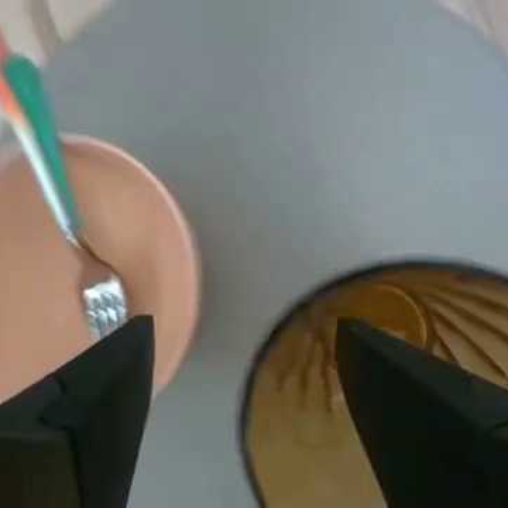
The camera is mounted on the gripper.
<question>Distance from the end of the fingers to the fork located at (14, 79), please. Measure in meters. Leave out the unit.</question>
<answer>0.170</answer>
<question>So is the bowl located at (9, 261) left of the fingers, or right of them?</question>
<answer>left</answer>
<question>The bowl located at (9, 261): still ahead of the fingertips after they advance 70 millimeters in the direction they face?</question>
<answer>yes</answer>
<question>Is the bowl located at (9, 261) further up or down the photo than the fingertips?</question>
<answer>up</answer>
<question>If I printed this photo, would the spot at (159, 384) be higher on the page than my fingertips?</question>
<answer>no</answer>
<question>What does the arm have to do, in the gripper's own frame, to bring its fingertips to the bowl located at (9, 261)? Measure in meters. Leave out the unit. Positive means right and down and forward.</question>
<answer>(-0.124, 0.040, 0.151)</answer>
